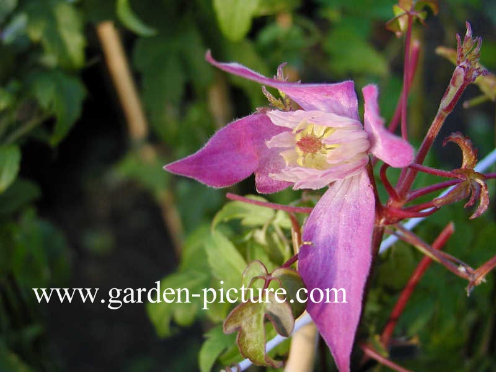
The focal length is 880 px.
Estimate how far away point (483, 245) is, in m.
0.290
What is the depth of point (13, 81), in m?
0.328
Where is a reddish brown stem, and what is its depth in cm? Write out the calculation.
Position in the image: (413, 284)
Edge pixels: (380, 340), (450, 222)
Apparent span = √((450 − 380)² + (340 − 222)²) = 137 px
Physical span ≈ 4.0 cm
Distance = focal length × physical span ÷ apparent span = 880 × 4.0 ÷ 137 = 25.7 cm
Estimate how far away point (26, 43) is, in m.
0.338
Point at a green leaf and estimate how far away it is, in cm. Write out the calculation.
Position in the image: (58, 98)
Edge pixels: (48, 70), (68, 131)
Apparent span = √((68 − 48)² + (131 − 70)²) = 64 px
Physical span ≈ 2.4 cm
Distance = focal length × physical span ÷ apparent span = 880 × 2.4 ÷ 64 = 33.0 cm
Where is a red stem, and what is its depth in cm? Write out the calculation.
Position in the image: (406, 80)
Edge pixels: (403, 138), (410, 14)
Apparent span = √((410 − 403)² + (138 − 14)²) = 124 px
Physical span ≈ 3.0 cm
Distance = focal length × physical span ÷ apparent span = 880 × 3.0 ÷ 124 = 21.3 cm
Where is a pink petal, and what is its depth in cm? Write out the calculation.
Position in the image: (303, 92)
Edge pixels: (205, 57), (358, 106)
Apparent span = √((358 − 205)² + (106 − 57)²) = 161 px
Physical span ≈ 3.7 cm
Distance = focal length × physical span ÷ apparent span = 880 × 3.7 ÷ 161 = 20.2 cm
